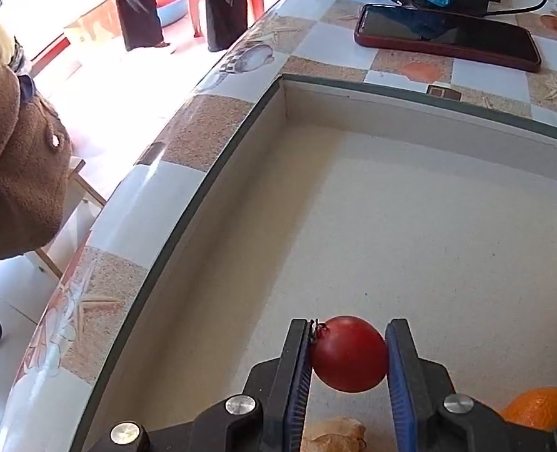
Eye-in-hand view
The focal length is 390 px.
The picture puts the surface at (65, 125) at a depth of 1.298 metres.
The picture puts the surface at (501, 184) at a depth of 0.185 metres.
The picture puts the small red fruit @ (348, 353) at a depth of 0.106 metres.
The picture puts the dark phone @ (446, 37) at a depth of 0.269 metres.
